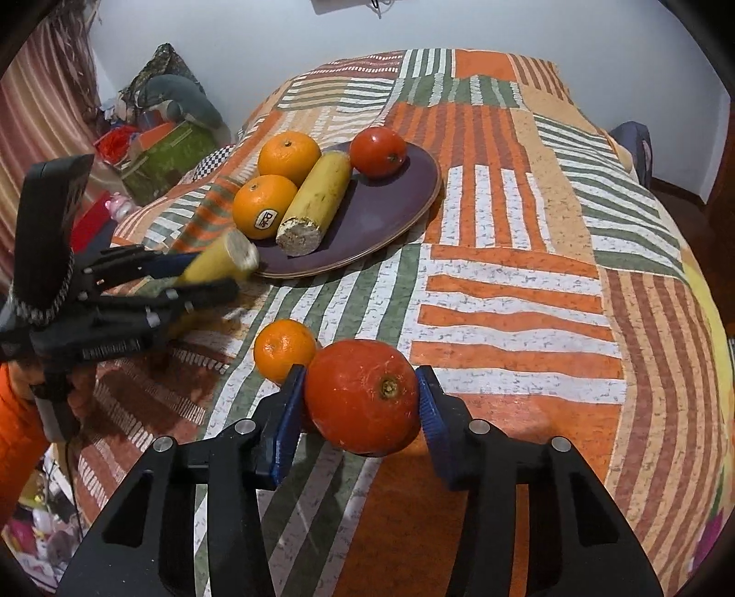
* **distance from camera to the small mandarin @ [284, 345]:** 13.4 centimeters
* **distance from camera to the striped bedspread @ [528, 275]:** 14.7 centimeters
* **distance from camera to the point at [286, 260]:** 21.1 centimeters
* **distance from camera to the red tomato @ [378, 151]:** 21.6 centimeters
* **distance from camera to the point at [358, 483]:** 10.1 centimeters
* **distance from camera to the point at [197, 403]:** 15.0 centimeters
